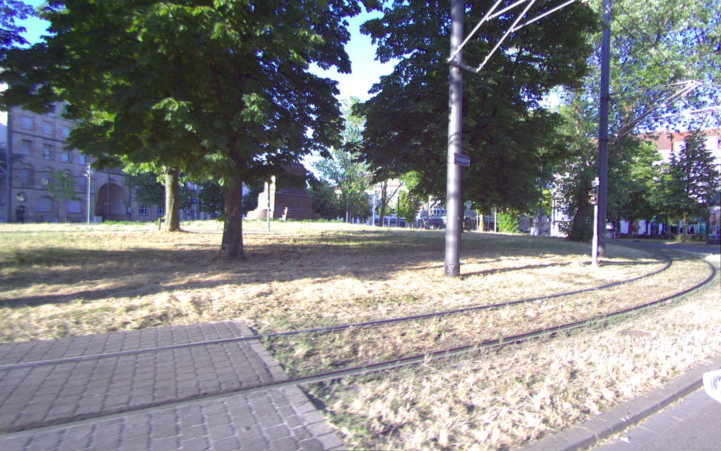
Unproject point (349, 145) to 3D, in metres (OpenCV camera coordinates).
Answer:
(-0.43, -2.51, 11.67)

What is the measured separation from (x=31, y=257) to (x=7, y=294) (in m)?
3.36

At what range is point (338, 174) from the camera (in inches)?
2517

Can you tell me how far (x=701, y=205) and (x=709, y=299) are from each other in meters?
46.5

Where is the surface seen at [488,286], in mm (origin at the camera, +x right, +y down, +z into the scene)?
(2929, 1301, 8658)

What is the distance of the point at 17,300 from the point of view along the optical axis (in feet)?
17.5

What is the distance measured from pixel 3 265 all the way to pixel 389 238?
13.8 m

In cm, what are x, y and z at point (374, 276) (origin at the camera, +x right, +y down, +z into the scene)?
(26, 107, 858)

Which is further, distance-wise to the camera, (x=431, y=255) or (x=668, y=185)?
(x=668, y=185)

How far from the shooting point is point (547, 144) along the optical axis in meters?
13.1

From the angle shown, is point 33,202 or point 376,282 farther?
point 33,202

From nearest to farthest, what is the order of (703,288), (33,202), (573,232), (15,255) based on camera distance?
(15,255), (703,288), (573,232), (33,202)

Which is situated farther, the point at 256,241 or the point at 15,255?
the point at 256,241

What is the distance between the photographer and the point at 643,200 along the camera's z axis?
53090mm

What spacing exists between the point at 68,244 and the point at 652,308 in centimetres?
1474

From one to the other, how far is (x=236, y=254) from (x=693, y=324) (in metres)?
9.27

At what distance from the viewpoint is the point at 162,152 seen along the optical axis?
796 centimetres

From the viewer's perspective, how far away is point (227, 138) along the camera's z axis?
30.4ft

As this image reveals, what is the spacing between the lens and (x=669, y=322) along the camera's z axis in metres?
5.75

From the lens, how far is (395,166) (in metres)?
10.9

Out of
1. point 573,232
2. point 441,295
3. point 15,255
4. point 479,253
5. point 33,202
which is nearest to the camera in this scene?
point 441,295

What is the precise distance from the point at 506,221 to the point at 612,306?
52.8 metres

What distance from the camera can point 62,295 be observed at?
561cm
